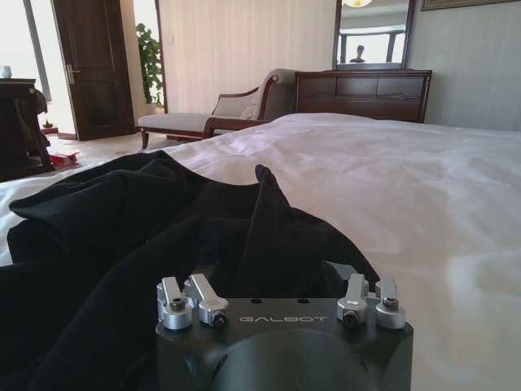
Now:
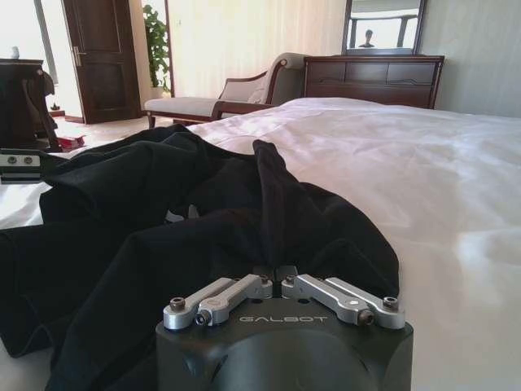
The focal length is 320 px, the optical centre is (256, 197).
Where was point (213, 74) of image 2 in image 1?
[206, 90]
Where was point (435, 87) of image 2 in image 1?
[424, 101]
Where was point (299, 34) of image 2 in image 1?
[290, 50]
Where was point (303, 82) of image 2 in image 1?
[294, 97]
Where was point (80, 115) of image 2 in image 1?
[73, 132]
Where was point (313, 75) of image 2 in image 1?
[304, 90]
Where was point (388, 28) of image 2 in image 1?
[377, 43]
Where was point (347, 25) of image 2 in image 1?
[336, 41]
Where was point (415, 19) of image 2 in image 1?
[403, 35]
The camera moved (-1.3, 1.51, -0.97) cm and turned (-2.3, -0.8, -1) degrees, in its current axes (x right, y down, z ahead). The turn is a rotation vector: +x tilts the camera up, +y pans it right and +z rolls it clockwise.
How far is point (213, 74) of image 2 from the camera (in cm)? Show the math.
Match in image 1: (206, 90)
Lens distortion: small
Without the rotation = (206, 90) rotated by (2.3, 0.8, 1) degrees = (212, 75)
Parallax in x = 212 - 213 = -1 px, too small to triangulate
Estimated depth ≈ 408.2 cm
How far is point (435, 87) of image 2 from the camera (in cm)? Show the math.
Match in image 1: (424, 101)
Lens distortion: small
Without the rotation = (424, 101) rotated by (2.3, 0.8, 1) degrees = (434, 89)
Parallax in y = 89 - 87 = 2 px, too small to triangulate
Estimated depth ≈ 255.3 cm
